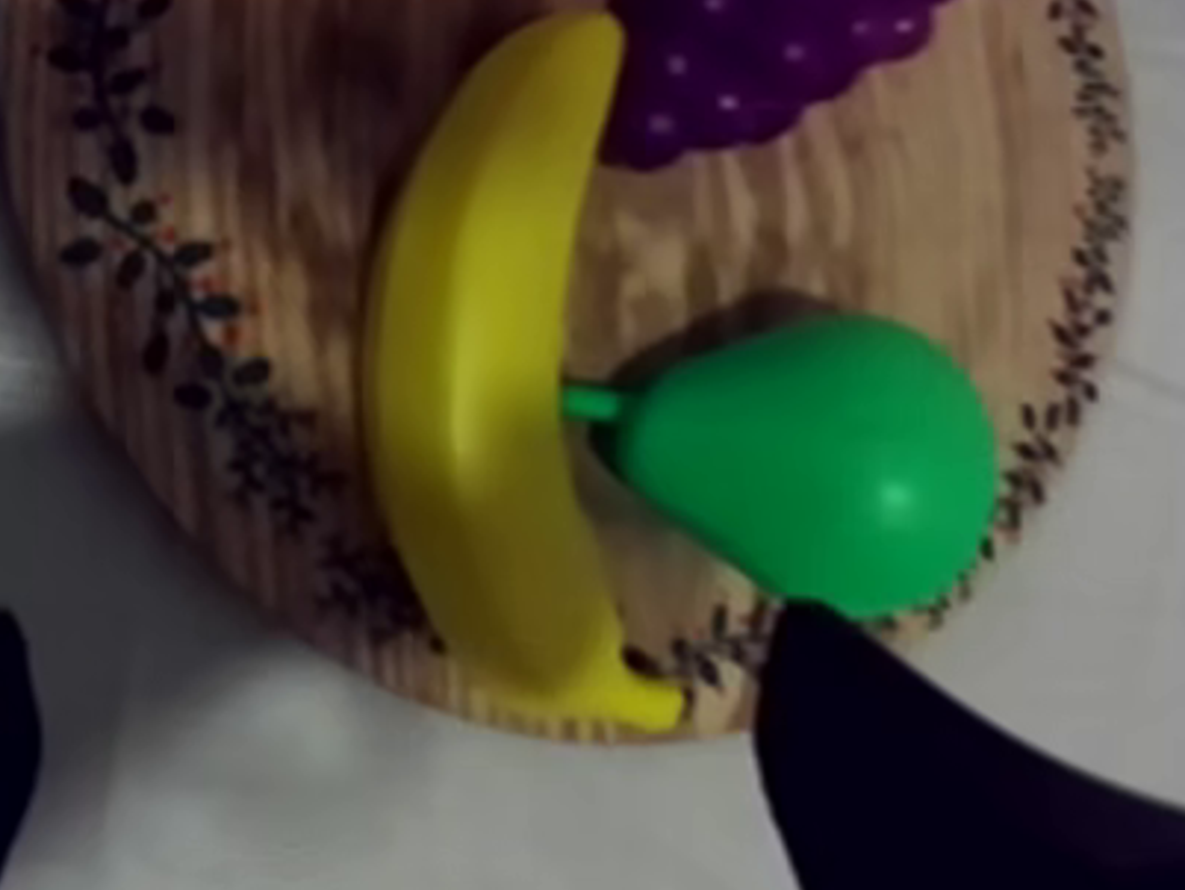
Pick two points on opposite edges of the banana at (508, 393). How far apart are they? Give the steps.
Real size ≈ 12.2 cm
Edges: (479, 65), (537, 713)
Size in the image = √((537 − 479)² + (713 − 65)²) = 651 px
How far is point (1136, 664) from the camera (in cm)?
32.7
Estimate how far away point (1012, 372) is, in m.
0.277
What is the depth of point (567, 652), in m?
0.207
